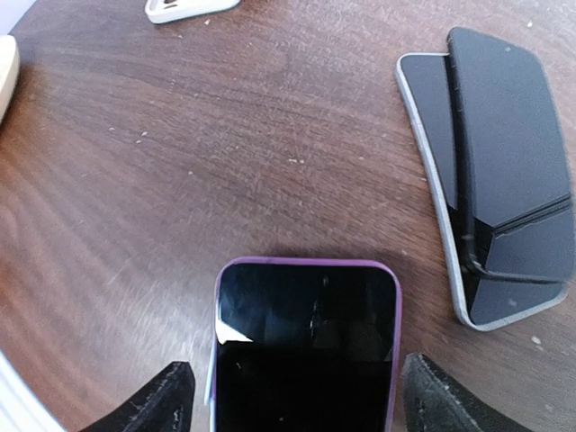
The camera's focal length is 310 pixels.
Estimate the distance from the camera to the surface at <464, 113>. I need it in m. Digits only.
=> 0.129
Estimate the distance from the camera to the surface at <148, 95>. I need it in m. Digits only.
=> 0.169
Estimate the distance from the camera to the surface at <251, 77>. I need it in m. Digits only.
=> 0.163
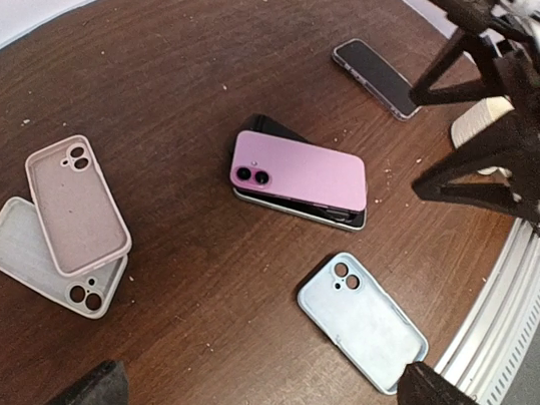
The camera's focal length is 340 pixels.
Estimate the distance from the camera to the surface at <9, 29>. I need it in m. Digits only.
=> 0.366
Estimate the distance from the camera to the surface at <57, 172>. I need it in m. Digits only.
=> 0.302
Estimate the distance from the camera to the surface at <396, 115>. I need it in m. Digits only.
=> 0.449
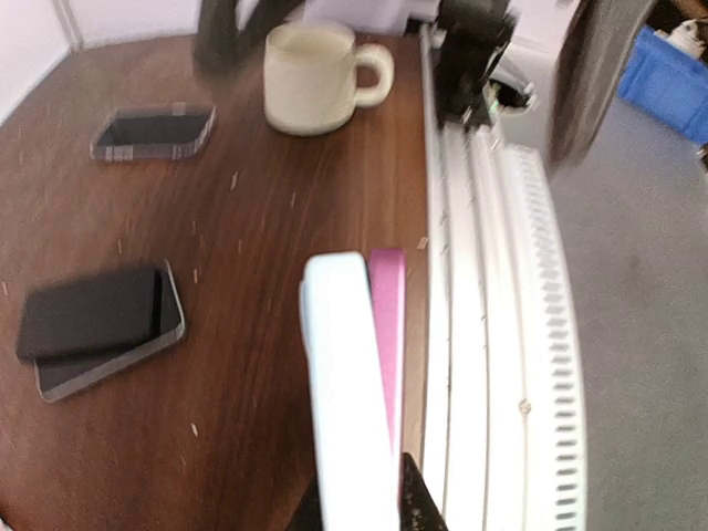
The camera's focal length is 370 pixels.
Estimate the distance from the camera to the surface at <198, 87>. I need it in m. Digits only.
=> 0.409
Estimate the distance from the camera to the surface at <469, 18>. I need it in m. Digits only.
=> 0.316
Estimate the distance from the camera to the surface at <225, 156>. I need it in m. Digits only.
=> 0.347
